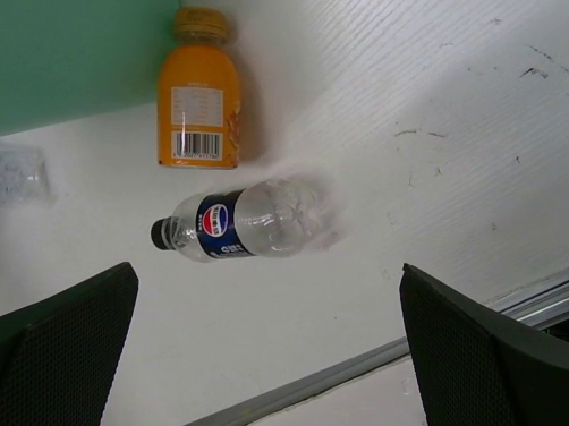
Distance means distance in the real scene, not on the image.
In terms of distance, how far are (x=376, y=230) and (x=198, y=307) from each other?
21.9cm

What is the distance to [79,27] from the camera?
27.1 centimetres

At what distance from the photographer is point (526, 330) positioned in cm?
9.2

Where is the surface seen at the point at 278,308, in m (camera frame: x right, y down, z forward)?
(-0.006, 0.092, 0.424)

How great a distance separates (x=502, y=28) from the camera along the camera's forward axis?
27.5 cm

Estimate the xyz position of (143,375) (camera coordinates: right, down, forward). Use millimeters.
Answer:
(-178, 205, 553)

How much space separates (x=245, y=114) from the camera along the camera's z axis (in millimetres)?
371

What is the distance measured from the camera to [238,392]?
487 millimetres

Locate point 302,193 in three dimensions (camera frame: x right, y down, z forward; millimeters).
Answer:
(14, -15, 349)

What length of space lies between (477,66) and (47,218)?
48.8 cm

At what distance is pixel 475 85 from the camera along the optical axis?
29.1cm

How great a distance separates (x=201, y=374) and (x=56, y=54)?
0.371 m

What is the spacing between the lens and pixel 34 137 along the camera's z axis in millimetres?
494

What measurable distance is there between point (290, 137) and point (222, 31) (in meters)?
0.095

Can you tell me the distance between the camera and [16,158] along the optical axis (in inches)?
20.32

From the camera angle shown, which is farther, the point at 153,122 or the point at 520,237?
the point at 153,122

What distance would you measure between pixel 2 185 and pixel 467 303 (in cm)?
59.0

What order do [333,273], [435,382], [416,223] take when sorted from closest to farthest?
[435,382]
[416,223]
[333,273]

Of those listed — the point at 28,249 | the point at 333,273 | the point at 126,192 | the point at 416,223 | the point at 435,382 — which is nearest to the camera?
the point at 435,382

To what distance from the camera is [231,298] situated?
1.461 ft

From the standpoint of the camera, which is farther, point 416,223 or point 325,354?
point 325,354

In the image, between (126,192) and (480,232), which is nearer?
(480,232)

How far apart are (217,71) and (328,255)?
0.568 feet
